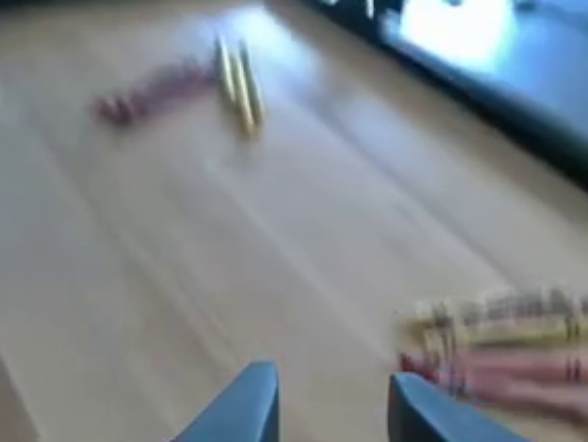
> If I'm looking through this camera, how far away is the spot at pixel (578,13)?
316.6 centimetres
> Which sits in front relative to the camera, the spot at pixel (244,391) or the spot at pixel (300,401)?
the spot at pixel (244,391)
> So is the spot at pixel (508,337) further from the camera than 60 centimetres, would you say?
no
> The spot at pixel (25,358) and the spot at pixel (89,42): which is further from the camera?
the spot at pixel (89,42)
